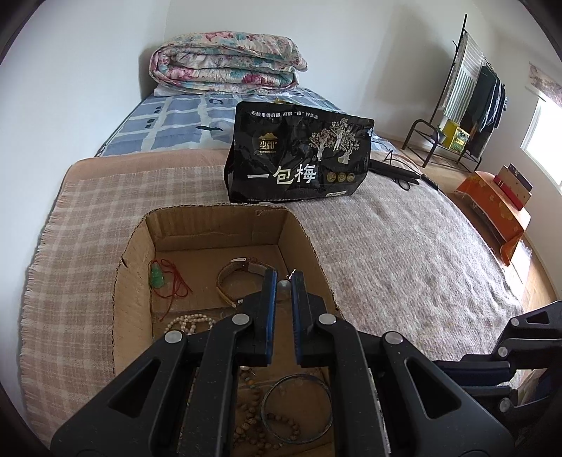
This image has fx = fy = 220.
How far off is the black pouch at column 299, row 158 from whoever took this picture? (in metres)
0.303

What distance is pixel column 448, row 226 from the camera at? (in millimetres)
404

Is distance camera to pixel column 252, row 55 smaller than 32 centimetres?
No

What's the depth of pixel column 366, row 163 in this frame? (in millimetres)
353

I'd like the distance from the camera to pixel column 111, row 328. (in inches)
5.8

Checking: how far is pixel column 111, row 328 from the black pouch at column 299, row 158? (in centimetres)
32.0

